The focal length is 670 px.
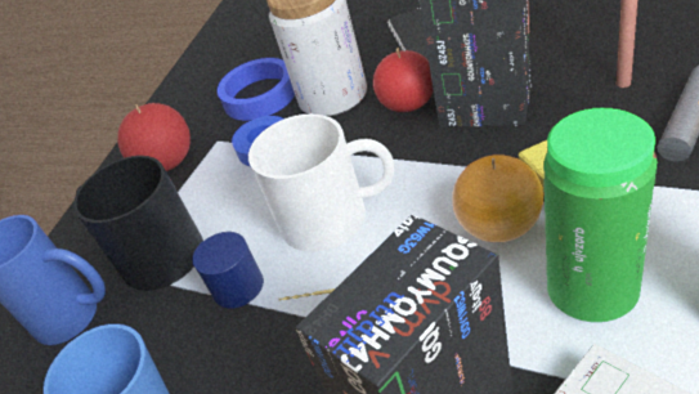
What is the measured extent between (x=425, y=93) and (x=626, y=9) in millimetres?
201

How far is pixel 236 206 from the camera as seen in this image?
2.266ft

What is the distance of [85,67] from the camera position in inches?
99.52

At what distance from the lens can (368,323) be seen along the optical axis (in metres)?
0.348

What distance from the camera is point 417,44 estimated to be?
82.1 centimetres

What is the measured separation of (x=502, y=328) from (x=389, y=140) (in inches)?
13.46

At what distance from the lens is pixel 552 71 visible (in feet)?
2.412

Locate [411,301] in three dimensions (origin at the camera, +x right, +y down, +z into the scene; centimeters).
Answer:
(3.2, 5.5, 35.2)

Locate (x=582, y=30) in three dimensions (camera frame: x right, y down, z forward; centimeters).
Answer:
(26.2, -18.8, 77.8)

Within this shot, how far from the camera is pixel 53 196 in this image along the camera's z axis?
196.3cm

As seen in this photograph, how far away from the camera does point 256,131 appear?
75.6 cm

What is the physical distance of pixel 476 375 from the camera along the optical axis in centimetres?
40.3

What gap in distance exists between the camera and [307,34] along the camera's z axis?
0.692 meters

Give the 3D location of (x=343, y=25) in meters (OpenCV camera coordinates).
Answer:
(-0.007, -0.179, 0.708)
